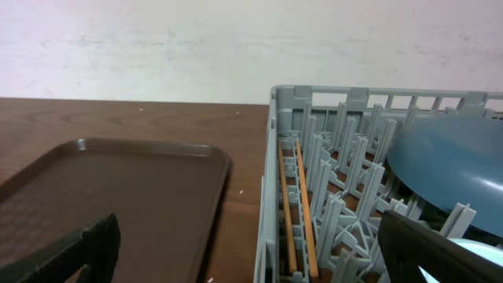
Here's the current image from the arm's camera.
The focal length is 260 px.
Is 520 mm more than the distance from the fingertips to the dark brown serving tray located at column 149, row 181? yes
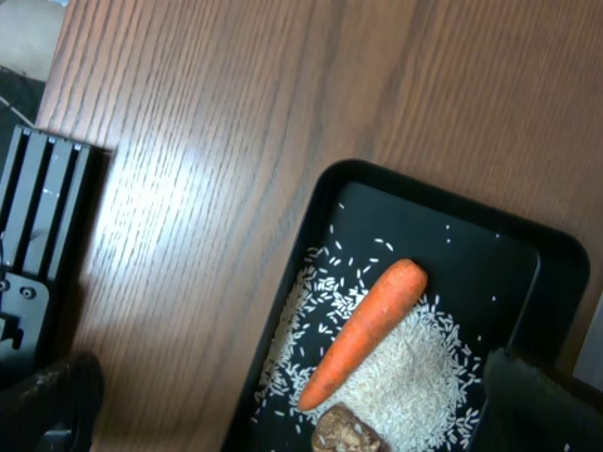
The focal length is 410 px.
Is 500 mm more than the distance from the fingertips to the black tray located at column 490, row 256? yes
